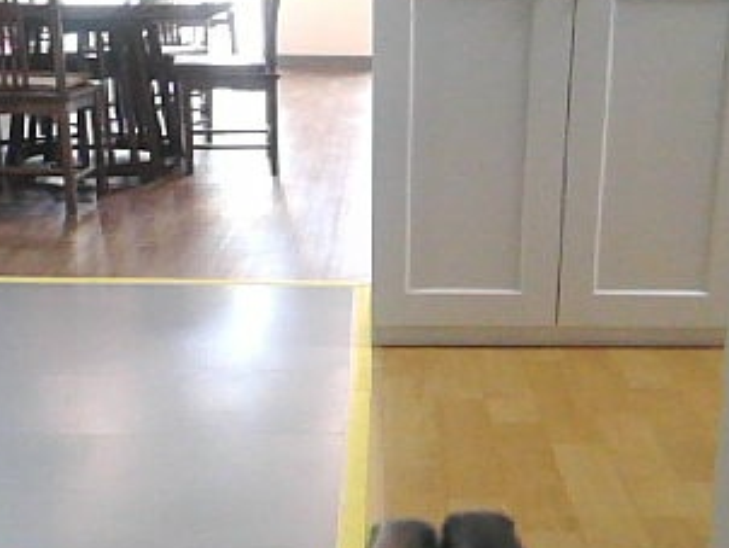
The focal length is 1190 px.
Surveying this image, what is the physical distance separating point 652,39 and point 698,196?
36.3cm

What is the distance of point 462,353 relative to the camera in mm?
2682

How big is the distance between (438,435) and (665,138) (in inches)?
33.26

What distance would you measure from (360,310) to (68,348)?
726 mm

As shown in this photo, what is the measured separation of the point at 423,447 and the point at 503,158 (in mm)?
704

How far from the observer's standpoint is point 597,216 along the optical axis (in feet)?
8.575

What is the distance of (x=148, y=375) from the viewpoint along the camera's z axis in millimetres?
2824

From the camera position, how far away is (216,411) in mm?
2624

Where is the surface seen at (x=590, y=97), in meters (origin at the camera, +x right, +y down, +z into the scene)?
(0.485, -0.379, 2.545)

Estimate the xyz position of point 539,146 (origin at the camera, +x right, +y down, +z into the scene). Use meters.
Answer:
(0.380, -0.278, 2.578)

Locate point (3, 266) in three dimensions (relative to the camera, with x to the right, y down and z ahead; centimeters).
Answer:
(-103.7, -1.9, 350.8)

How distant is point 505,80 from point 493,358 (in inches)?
24.08

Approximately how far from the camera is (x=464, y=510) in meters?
2.008

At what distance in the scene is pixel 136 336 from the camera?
3.088 metres

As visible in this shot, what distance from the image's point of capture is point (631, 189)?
2598mm

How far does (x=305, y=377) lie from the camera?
2.787 m

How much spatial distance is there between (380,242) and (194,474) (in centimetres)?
68.6

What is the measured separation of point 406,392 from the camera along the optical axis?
2.494 m
